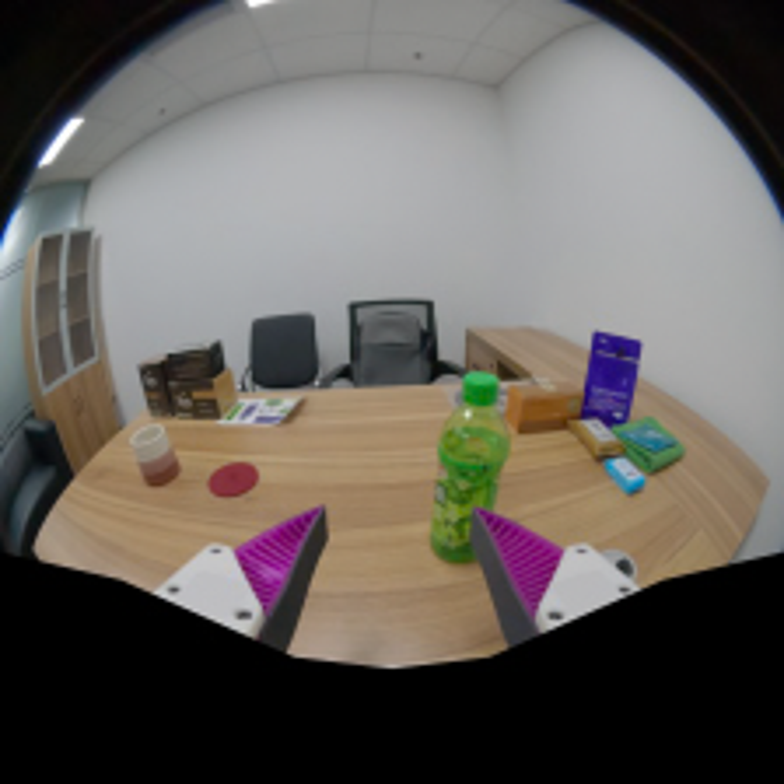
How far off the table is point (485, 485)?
117 millimeters

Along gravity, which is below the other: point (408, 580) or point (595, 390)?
point (408, 580)

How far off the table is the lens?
284 millimeters

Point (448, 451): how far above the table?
146 millimeters

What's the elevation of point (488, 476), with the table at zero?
126 millimeters

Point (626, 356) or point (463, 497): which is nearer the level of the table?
point (463, 497)

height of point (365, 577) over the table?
0 millimeters

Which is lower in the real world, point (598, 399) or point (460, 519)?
point (598, 399)

